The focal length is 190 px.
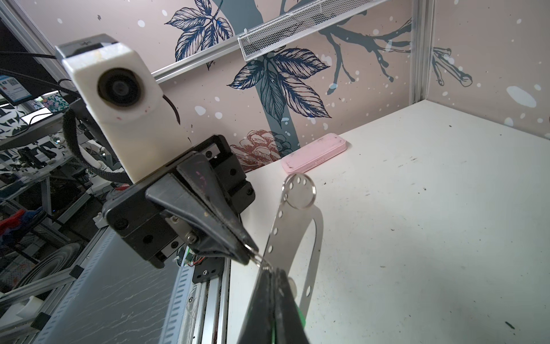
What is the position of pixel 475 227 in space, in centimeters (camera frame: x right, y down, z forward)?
(33.4, 9.1, 32.1)

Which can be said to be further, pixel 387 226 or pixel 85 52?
pixel 387 226

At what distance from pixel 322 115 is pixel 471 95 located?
1.370 ft

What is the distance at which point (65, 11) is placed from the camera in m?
0.50

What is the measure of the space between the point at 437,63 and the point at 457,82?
0.08m

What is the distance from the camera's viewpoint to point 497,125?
0.47 m

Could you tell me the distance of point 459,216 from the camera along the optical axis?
34.2 centimetres

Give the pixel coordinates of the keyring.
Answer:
(300, 191)

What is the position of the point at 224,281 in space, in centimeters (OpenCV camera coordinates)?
(-10.5, 22.2, 40.7)

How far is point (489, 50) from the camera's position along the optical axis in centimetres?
47.3

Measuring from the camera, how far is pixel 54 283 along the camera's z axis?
601mm

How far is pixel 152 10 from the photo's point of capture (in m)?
0.52

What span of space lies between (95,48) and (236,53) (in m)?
0.55

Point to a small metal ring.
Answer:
(258, 258)

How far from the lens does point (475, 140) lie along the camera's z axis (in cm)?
45.7

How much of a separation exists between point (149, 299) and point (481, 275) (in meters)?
0.61

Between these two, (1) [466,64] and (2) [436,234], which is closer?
(2) [436,234]

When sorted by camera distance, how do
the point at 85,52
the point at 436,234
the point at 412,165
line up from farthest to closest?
the point at 412,165, the point at 436,234, the point at 85,52

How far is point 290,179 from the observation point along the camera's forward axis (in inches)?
4.64
